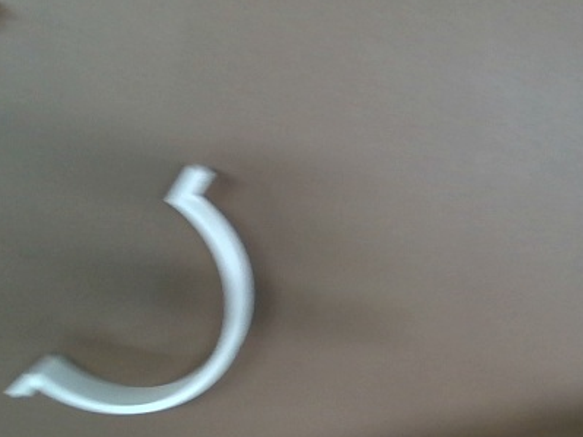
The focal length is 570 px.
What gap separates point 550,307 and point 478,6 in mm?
195

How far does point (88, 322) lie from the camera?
39.0 centimetres

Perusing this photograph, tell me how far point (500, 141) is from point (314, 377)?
198 mm

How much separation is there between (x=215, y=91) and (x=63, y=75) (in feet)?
0.298

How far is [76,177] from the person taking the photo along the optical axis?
14.76 inches

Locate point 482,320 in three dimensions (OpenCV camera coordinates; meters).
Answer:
(0.128, 0.068, 0.363)

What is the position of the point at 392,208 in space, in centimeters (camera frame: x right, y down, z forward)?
(6.4, -0.6, 35.8)

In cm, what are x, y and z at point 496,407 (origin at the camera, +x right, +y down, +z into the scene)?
(14.2, 13.1, 37.1)

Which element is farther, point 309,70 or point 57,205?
point 57,205

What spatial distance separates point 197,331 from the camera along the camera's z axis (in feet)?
1.257

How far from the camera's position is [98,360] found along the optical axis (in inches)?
15.49

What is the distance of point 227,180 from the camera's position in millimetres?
366

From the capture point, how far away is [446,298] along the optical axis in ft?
1.191

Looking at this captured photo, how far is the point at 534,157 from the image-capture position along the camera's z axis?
34.3 cm

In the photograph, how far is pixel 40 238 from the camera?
38.4cm

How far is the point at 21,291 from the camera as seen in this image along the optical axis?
1.282 ft

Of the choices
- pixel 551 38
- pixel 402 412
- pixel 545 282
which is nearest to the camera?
pixel 551 38

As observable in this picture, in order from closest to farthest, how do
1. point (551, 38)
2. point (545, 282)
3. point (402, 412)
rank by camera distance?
point (551, 38)
point (545, 282)
point (402, 412)

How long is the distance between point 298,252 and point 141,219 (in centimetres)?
10.2

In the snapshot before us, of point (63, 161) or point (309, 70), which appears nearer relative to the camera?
point (309, 70)

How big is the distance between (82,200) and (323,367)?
18.9 cm

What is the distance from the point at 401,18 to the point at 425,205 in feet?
0.368
